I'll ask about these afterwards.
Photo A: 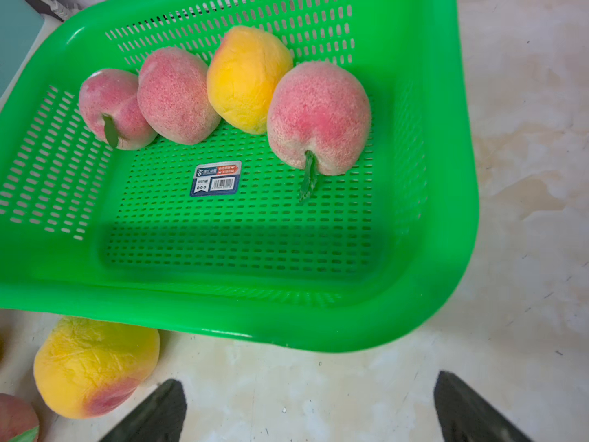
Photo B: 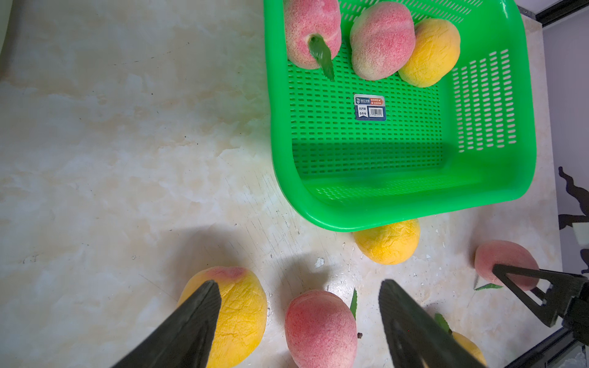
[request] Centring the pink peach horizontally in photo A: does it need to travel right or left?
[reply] Right
